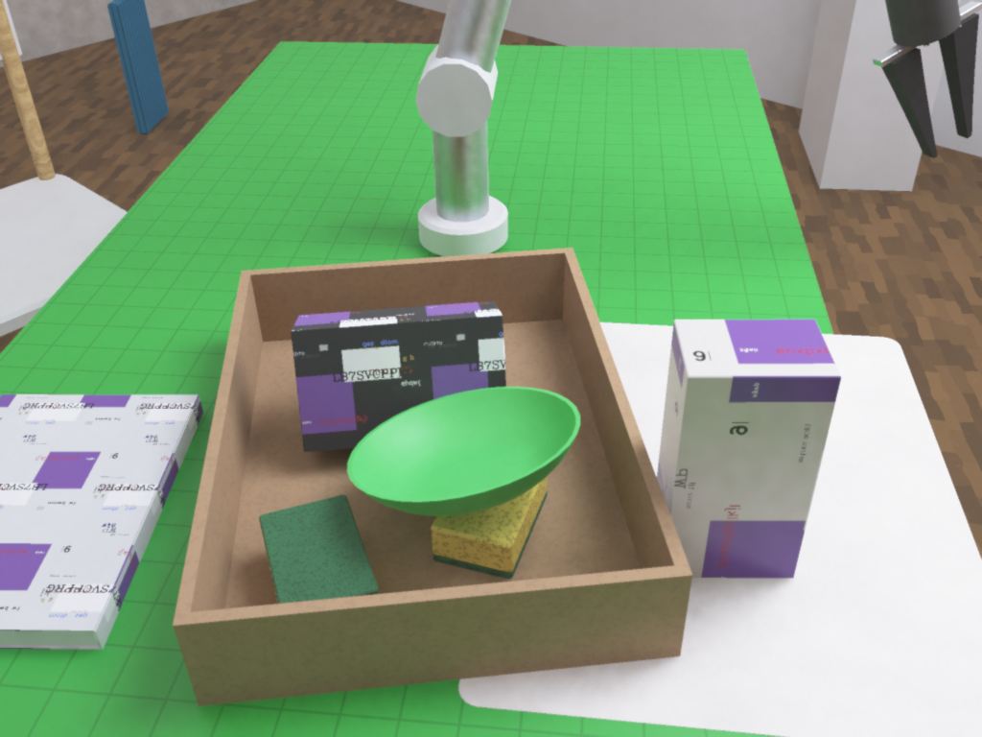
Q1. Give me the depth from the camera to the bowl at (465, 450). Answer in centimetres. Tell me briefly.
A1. 72.4 cm, roughly.

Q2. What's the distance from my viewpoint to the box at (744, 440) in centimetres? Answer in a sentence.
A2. The box at (744, 440) sits about 59.7 cm away.

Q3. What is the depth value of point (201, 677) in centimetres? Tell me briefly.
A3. Depth: 57.9 cm.

